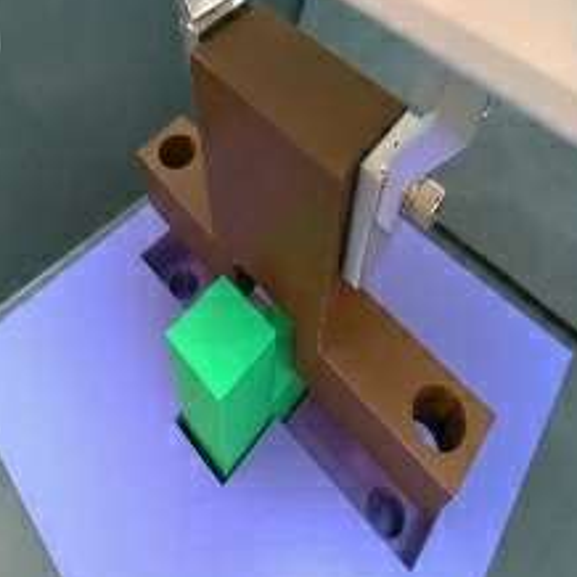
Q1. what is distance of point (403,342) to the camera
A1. Approximately 167 mm.

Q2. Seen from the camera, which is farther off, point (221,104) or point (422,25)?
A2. Point (221,104).

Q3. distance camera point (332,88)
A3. Approximately 119 mm.

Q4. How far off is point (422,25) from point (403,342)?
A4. Approximately 110 mm.

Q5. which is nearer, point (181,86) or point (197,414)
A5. Point (197,414).

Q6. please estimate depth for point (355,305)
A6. Approximately 173 mm.

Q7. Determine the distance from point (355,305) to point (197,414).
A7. Approximately 75 mm.

